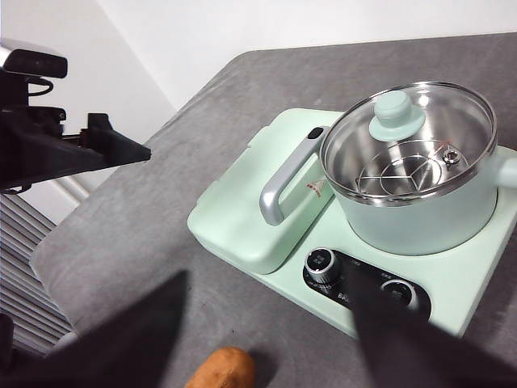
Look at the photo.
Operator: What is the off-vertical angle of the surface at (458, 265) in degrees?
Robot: 89
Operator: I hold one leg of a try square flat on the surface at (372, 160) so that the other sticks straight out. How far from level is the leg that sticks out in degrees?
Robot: 55
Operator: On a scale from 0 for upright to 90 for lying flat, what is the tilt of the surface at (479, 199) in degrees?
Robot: 2
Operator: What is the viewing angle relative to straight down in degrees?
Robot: 51
